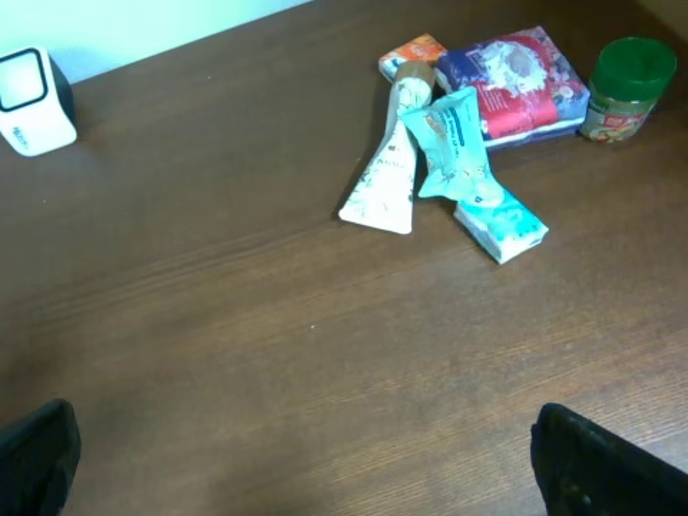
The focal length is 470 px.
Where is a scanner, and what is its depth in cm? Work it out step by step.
Location: (32, 105)
Edges: (15, 51), (48, 151)
Span in pixels = sqrt((48 - 15)**2 + (151 - 51)**2) = 105 px
Actual span ~ 14.1 cm
Distance from the camera = focal length * actual span / span in pixels = 470 * 14.1 / 105 = 63.1 cm
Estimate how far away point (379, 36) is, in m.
0.663
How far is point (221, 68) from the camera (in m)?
0.690
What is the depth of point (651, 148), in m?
0.496
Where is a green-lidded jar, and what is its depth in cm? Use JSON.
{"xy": [622, 88], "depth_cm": 44.7}
